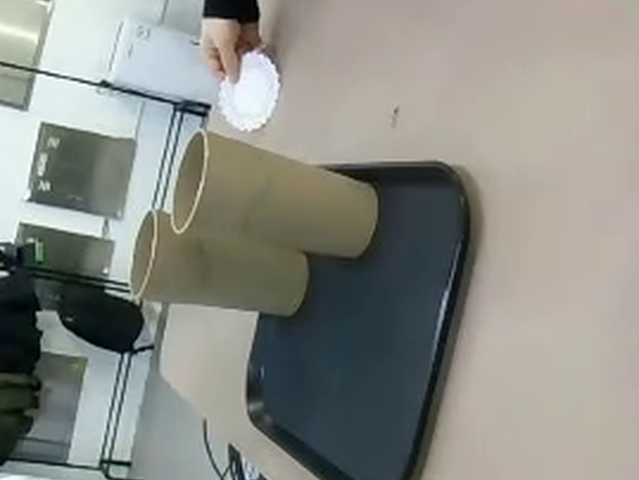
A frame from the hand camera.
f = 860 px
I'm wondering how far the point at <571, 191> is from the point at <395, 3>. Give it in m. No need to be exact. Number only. 0.3
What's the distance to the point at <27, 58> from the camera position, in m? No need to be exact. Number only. 4.3
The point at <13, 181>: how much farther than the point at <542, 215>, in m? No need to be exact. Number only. 3.7
